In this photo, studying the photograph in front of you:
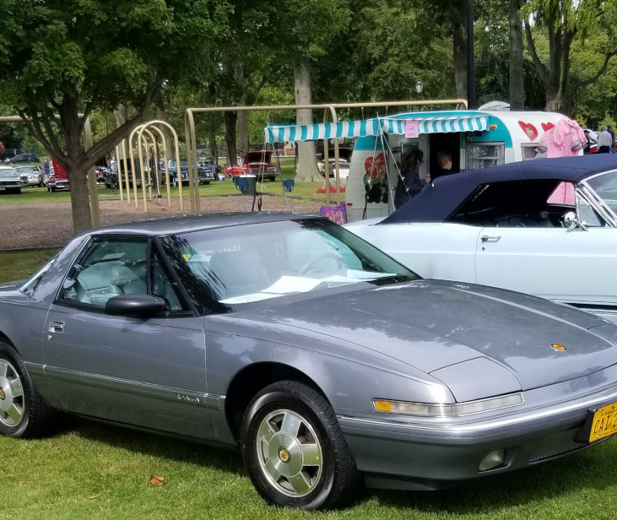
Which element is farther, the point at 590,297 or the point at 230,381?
the point at 590,297

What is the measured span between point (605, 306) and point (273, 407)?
3583 millimetres

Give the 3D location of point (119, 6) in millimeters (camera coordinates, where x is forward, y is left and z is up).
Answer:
(11688, 2446, 3281)

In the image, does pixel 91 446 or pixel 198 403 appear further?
pixel 91 446

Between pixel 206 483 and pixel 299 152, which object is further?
pixel 299 152

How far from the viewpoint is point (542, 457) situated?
12.7 ft

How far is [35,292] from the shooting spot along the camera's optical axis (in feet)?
18.2

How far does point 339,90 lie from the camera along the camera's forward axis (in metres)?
49.4

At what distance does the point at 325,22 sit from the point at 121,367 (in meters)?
12.1

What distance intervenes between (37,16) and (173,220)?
7793mm

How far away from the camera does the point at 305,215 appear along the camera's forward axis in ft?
18.2

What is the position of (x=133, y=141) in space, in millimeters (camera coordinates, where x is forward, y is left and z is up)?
(37192, 7208, 4891)

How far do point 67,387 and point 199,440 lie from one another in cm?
104

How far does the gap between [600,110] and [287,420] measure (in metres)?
71.4

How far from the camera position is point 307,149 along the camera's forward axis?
41170mm

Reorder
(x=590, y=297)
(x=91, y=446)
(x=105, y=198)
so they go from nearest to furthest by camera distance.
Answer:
(x=91, y=446) → (x=590, y=297) → (x=105, y=198)

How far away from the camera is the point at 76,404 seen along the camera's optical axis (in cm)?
515

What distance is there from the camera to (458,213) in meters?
7.74

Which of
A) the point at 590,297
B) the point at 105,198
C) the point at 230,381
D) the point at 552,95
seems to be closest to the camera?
the point at 230,381

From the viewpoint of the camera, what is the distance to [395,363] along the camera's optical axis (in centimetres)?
379

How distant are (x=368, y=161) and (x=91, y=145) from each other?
5019mm

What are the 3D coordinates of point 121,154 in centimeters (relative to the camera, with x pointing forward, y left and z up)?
(3471, 718, 404)

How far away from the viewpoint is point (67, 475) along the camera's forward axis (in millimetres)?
4956
